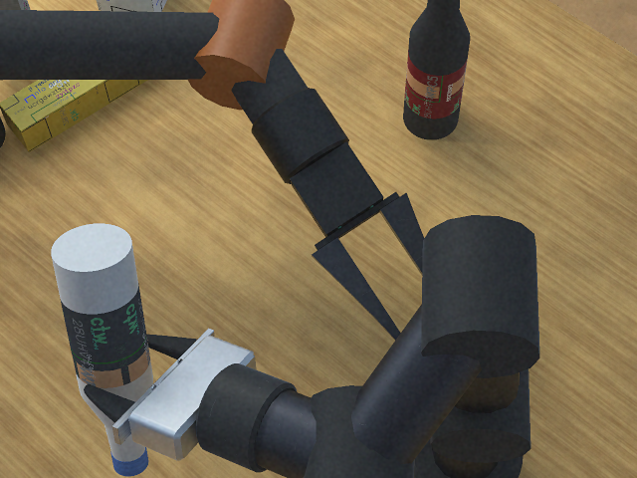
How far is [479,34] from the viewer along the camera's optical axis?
1395 mm

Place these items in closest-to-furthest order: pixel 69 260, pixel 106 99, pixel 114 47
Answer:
1. pixel 69 260
2. pixel 114 47
3. pixel 106 99

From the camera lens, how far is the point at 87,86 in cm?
131.7

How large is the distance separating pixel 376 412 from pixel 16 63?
0.45 meters

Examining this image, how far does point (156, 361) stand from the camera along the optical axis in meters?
1.21

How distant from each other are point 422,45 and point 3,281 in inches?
18.98

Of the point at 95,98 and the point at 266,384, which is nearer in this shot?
the point at 266,384

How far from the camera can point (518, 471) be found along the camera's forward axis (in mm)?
1112

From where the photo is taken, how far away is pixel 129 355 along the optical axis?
954 millimetres

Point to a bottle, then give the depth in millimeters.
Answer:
(105,324), 926 millimeters

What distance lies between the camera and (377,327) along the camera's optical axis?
1220 mm

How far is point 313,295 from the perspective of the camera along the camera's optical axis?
48.75 inches

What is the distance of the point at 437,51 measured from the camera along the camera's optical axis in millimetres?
1199

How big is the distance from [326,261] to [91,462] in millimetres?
296

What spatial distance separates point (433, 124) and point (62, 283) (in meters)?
0.52

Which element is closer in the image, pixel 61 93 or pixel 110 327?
pixel 110 327

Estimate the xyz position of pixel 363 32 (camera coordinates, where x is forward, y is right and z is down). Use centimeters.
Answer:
(139.9, 5.1, -23.4)

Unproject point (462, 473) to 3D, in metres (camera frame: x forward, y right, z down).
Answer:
(1.085, 0.126, 0.206)
